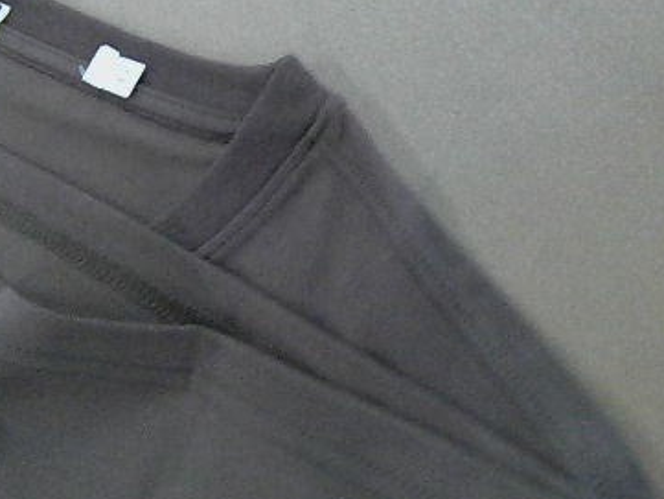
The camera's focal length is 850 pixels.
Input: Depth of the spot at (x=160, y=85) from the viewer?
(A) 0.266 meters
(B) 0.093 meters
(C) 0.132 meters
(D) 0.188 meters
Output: (A) 0.266 meters
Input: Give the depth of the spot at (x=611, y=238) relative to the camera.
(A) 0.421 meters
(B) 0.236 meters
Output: (B) 0.236 meters
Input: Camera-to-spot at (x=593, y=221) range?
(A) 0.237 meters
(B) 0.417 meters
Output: (A) 0.237 meters
